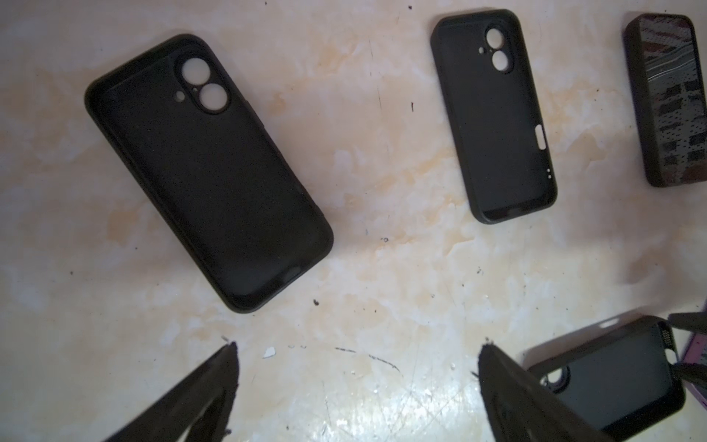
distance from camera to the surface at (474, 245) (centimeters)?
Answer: 19.0 centimeters
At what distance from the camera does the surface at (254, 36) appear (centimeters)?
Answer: 16.6 centimeters
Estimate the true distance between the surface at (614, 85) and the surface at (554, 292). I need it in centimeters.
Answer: 19.1 centimeters
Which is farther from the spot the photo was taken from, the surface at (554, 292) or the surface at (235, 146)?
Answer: The surface at (554, 292)
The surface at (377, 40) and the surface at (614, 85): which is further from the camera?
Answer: The surface at (614, 85)
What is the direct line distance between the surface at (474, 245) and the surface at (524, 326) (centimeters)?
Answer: 7.2 centimeters
